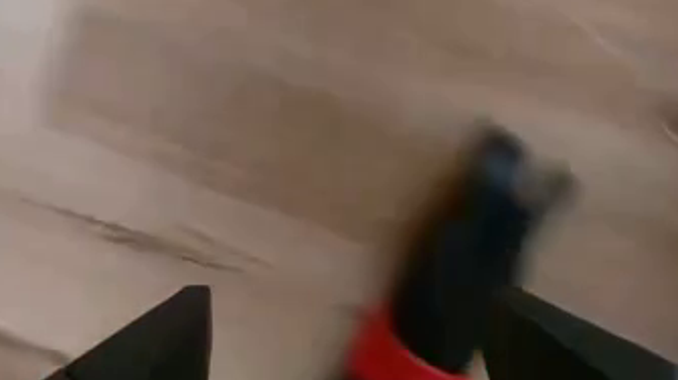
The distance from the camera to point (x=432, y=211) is 18 centimeters.
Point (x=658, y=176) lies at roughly 18 centimeters from the camera.
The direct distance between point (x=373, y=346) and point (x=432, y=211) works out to 4 centimeters.
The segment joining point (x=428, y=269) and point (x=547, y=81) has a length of 6 centimeters.
